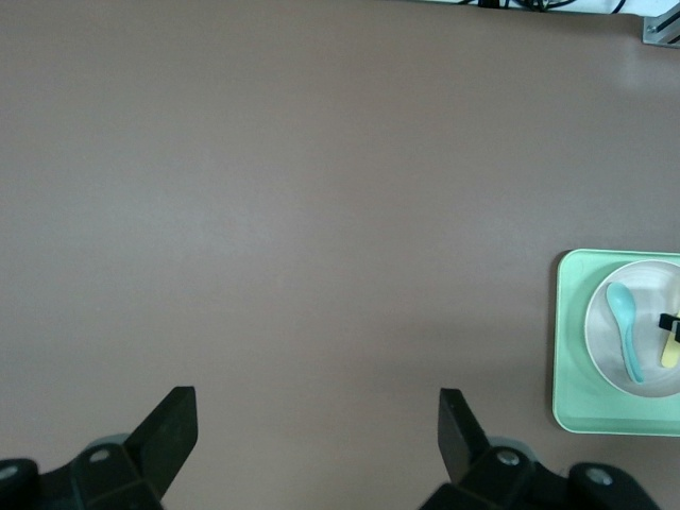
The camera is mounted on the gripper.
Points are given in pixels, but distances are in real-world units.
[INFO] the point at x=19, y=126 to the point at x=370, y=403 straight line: 632 mm
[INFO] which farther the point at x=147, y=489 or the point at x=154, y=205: the point at x=154, y=205
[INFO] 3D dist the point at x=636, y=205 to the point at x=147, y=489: 721 mm
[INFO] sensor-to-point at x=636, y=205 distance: 609 mm
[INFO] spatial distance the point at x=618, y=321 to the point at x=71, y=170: 809 mm
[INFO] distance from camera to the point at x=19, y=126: 578 mm
